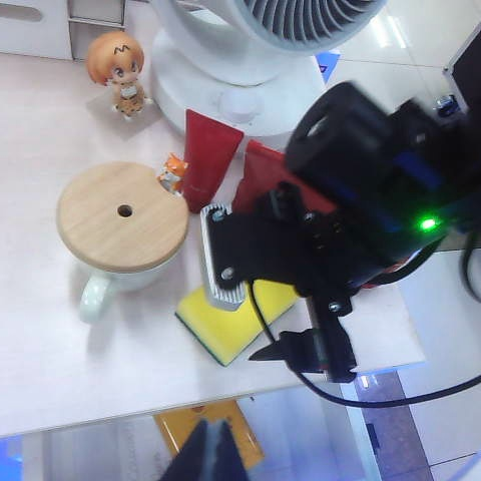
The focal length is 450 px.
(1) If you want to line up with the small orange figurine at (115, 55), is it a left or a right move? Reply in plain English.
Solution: For the small orange figurine at (115, 55), it's left.
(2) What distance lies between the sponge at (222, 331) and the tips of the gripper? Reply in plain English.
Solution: Close to 12.2 inches.
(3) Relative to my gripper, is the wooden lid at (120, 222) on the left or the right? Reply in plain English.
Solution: Should be left.
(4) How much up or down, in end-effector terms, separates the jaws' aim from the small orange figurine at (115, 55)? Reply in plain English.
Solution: Jog 0.9 inches up.
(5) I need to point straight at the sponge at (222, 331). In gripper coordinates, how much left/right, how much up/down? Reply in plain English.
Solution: Move the gripper 0.9 inches left and 7.3 inches down.
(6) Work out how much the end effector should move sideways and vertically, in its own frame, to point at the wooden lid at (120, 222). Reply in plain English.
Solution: You'd move 4.1 inches left and 3.4 inches down.
